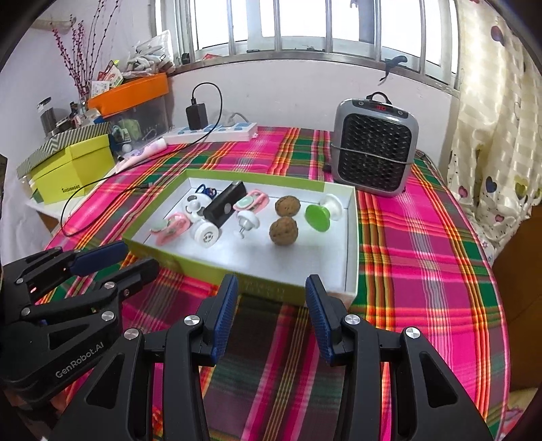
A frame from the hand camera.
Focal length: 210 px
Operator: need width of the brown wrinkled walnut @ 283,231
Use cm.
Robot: Around 2.9 centimetres
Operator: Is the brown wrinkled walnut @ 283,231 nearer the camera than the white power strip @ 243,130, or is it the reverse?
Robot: The brown wrinkled walnut
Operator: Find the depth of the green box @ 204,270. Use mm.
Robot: Around 170 millimetres
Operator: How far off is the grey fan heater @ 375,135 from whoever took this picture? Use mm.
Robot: Around 219 millimetres
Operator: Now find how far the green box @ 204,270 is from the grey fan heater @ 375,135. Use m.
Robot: Around 0.247 metres
